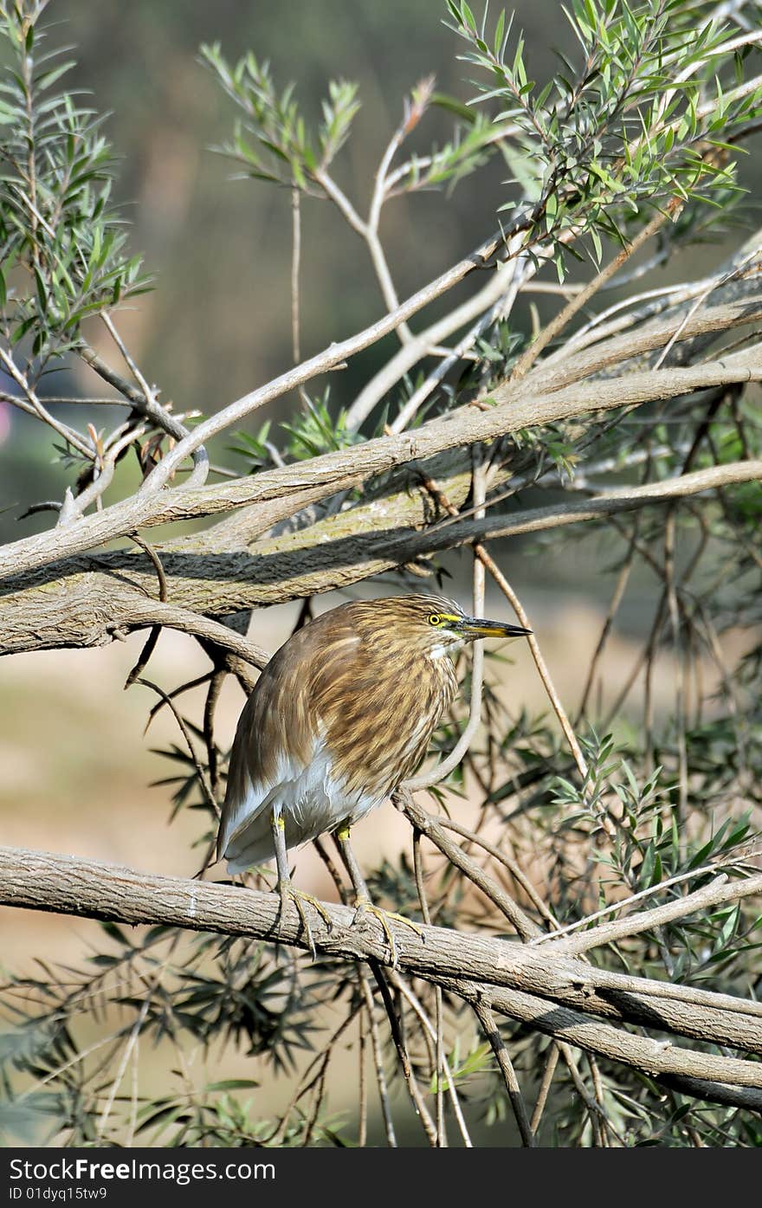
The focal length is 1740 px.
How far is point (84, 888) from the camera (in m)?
1.242
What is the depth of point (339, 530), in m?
1.557
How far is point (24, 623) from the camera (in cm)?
141.4
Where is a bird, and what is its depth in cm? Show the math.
Position in the image: (339, 733)
Endpoints: (242, 870), (430, 595)
Apparent size = sqrt((430 - 242)^2 + (870 - 595)^2) = 333 px
Real size: about 29.0 cm
Distance from the camera = focal length * real size / apparent size = 1740 * 29.0 / 333 = 151.5 cm
